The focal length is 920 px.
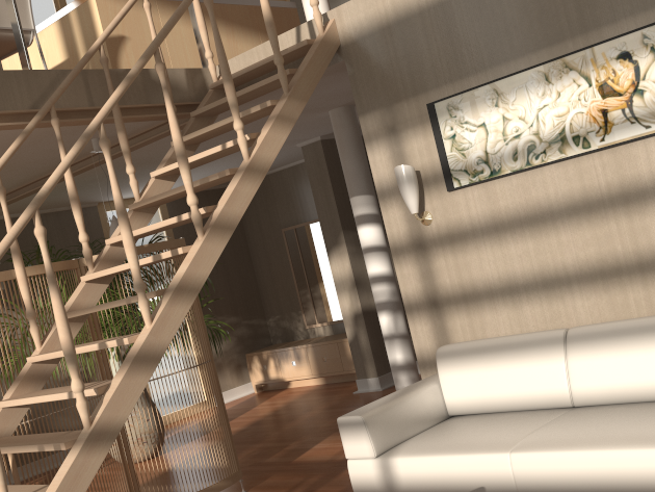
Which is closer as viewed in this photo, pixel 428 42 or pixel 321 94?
pixel 428 42

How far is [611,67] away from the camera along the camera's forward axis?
4362 mm

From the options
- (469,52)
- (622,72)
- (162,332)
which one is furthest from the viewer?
(469,52)

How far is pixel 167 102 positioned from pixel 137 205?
951 mm

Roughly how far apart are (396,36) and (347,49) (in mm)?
349

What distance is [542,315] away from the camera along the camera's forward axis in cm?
479

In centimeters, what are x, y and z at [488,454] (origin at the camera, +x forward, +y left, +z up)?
(381, -66, -86)

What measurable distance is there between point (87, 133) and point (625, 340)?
2494 mm

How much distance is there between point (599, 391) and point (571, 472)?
2.10ft

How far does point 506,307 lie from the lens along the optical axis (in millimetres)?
4921

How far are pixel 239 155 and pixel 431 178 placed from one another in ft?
11.9

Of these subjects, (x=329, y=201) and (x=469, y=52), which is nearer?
(x=469, y=52)

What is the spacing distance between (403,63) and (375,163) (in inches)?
23.2

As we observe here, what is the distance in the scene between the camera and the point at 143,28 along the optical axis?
704cm

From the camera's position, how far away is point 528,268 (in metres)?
4.81

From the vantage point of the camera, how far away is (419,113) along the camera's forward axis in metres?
5.09

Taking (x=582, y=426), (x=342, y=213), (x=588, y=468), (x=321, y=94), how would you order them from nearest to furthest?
1. (x=588, y=468)
2. (x=582, y=426)
3. (x=321, y=94)
4. (x=342, y=213)

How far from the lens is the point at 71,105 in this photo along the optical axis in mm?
5188

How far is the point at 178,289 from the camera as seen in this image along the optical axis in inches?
163

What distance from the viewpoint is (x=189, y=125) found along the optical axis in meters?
5.65

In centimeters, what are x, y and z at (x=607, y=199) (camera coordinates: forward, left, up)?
(448, -134, 22)

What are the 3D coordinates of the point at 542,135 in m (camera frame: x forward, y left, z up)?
(4.64, -1.07, 0.55)

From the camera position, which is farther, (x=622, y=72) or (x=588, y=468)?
(x=622, y=72)
